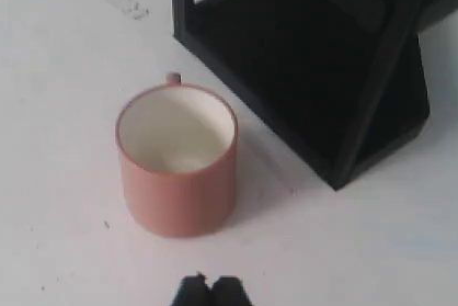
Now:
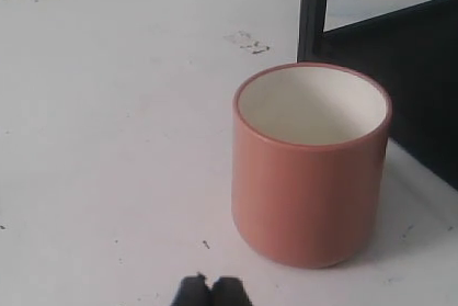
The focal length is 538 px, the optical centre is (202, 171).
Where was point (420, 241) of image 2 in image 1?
[268, 205]
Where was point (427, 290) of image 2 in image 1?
[271, 245]
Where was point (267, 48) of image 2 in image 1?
[147, 12]
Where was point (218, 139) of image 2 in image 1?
[111, 122]
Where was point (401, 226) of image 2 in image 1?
[256, 193]
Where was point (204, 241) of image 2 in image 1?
[105, 222]
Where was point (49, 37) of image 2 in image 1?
out of view
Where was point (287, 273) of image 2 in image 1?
[173, 245]
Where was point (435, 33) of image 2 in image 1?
out of view
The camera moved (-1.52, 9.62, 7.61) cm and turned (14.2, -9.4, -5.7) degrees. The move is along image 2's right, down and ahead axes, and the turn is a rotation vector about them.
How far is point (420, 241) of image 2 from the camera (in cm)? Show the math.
Match in image 1: (268, 205)
Lens distortion: small
With the camera's turn undone = (268, 205) rotated by (-14.2, 9.4, 5.7) degrees = (355, 360)
Shift in y = 360 - 241 = 119 px
Pixels from centre = 360 - 171 = 189 px
Depth = (focal length * move down - pixels from centre * move ahead) / shift = (538 * 9.62 - 189 * 7.61) / 119 = (5175.56 - 1438.29) / 119 = 3737.27 / 119 = 31.4 cm
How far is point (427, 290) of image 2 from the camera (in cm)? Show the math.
Match in image 1: (271, 245)
Lens distortion: small
With the camera's turn undone = (271, 245) rotated by (-14.2, 9.4, 5.7) degrees = (356, 406)
Shift in y = 406 - 290 = 116 px
Pixels from centre = 406 - 171 = 235 px
Depth = (focal length * move down - pixels from centre * move ahead) / shift = (538 * 9.62 - 235 * 7.61) / 116 = (5175.56 - 1788.35) / 116 = 3387.21 / 116 = 29.2 cm
